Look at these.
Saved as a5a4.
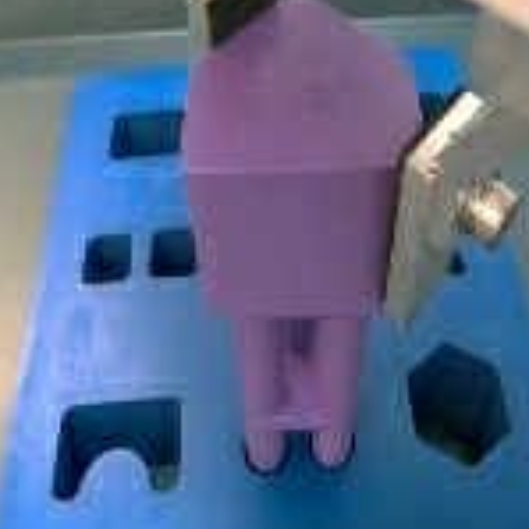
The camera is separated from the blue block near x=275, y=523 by 0.204m.
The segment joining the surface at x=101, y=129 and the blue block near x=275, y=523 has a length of 0.197m.
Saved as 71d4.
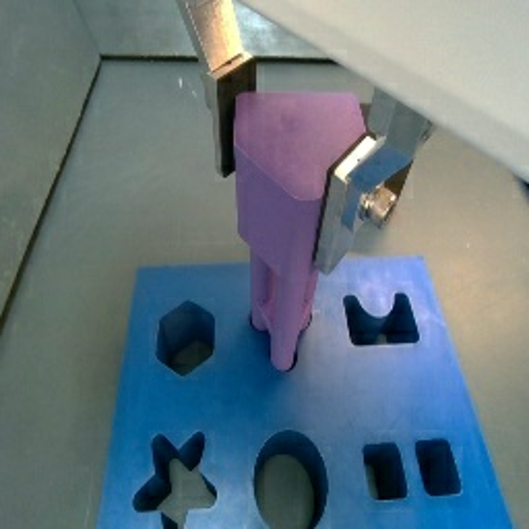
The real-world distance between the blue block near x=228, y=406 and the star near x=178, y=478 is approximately 0.059m.
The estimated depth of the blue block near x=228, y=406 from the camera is 0.203m.
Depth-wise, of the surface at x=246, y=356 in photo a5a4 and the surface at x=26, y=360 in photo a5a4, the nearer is the surface at x=246, y=356 in photo a5a4.
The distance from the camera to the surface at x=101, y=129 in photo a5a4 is 0.318m.
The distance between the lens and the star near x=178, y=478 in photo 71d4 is 0.220m.
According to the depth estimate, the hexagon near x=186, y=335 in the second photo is 0.256m from the camera.
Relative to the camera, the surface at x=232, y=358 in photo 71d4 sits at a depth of 0.217m.
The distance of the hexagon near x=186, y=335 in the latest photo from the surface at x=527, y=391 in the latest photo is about 0.278m.
